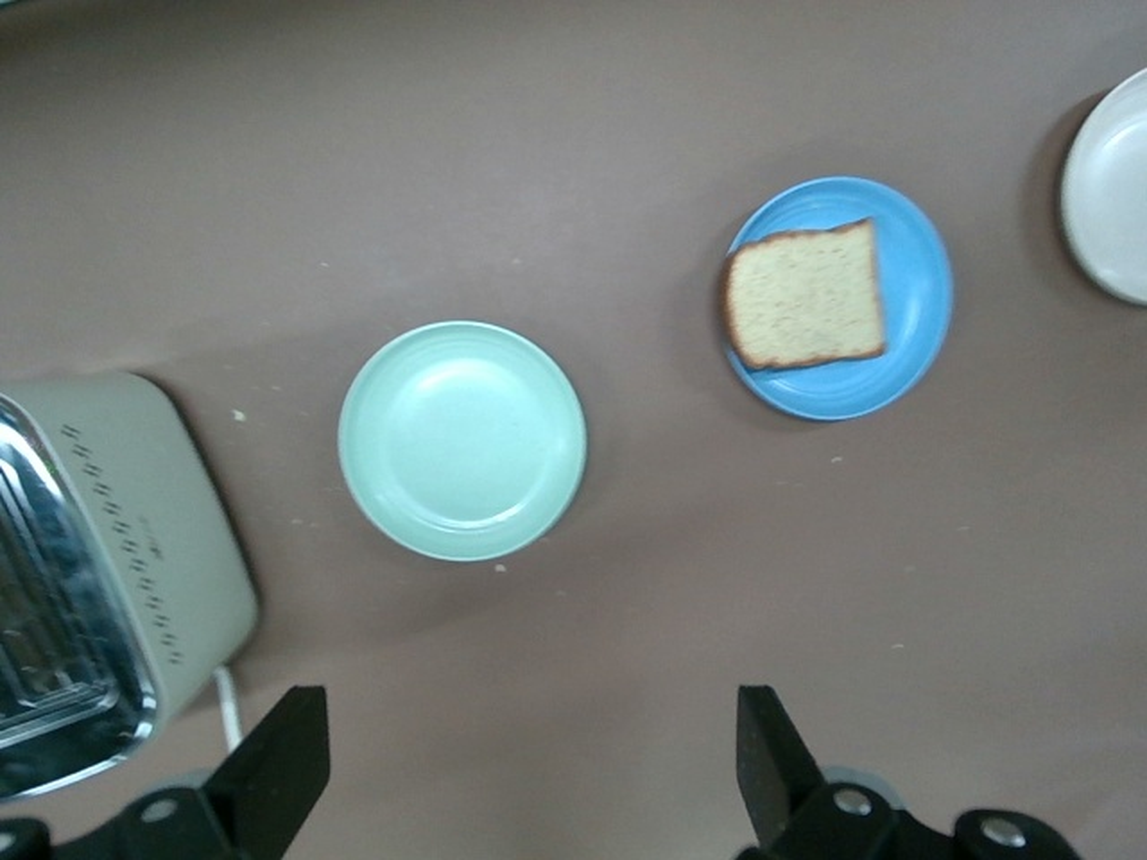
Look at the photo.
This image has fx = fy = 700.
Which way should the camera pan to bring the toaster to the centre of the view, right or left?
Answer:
left
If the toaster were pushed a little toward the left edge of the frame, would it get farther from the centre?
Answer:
yes
